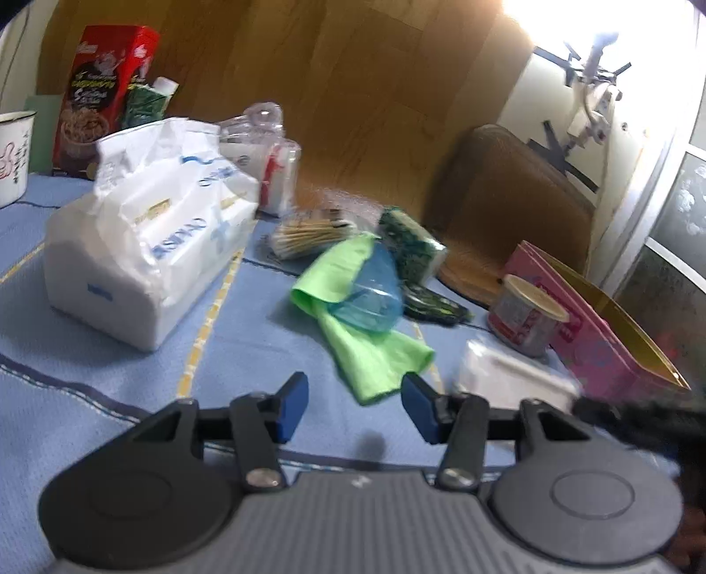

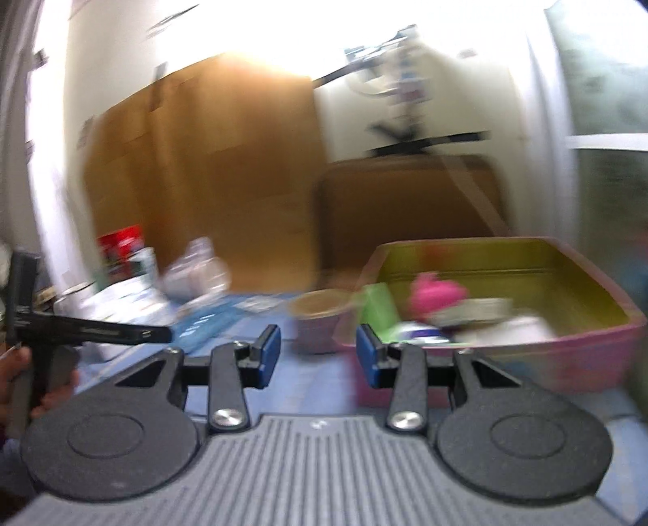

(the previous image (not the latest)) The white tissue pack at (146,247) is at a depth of 121mm.
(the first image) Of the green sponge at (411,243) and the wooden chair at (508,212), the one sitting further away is the wooden chair.
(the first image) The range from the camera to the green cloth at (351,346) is 190mm.
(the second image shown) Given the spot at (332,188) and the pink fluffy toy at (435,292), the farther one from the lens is the spot at (332,188).
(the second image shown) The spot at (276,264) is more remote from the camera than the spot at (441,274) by 159mm.
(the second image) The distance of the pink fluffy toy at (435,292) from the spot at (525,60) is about 484mm.
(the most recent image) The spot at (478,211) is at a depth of 458mm.
